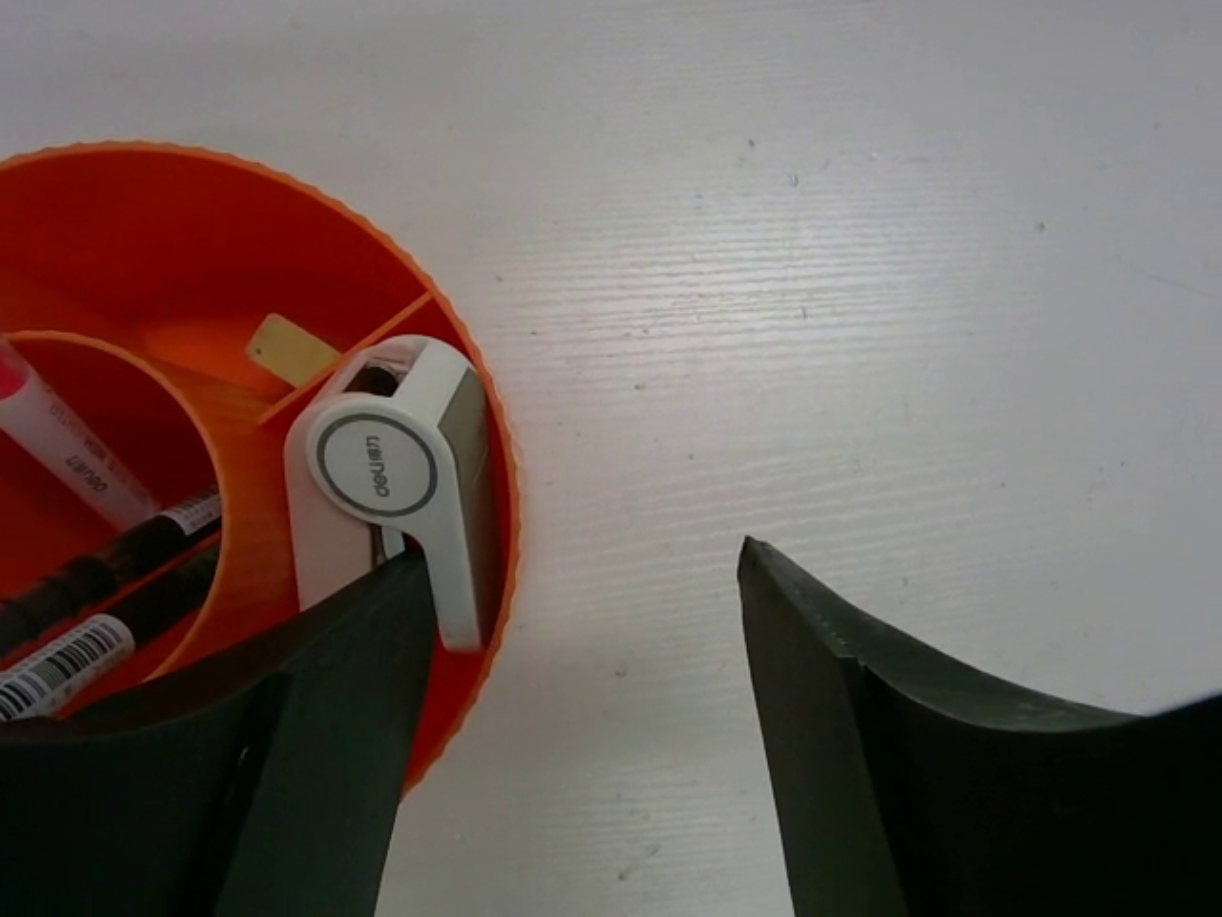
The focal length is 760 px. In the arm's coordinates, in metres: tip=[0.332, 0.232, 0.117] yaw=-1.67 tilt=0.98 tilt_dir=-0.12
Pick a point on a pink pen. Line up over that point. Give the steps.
Pink pen: at (35, 415)
Going straight down, the gripper lands at: (591, 554)
Gap right in the image ≈ -0.090 m
Gap up in the image ≈ 0.025 m
Image right, in the arm's axes = (cos(yaw), sin(yaw)) = (cos(-1.67), sin(-1.67)) = (-0.099, -0.995)
Image up, in the arm's axes = (-sin(yaw), cos(yaw)) = (0.995, -0.099)
Move = gap right × image right + gap up × image up = -0.090 × (-0.099, -0.995) + 0.025 × (0.995, -0.099) = (0.034, 0.087) m
Goal = tip + move = (0.332, 0.232) + (0.034, 0.087) = (0.366, 0.319) m
Length of the move = √(0.034² + 0.087²) = 0.093 m
Already lined up (within 0.02 m)? 0.093 ≥ 0.02, so no
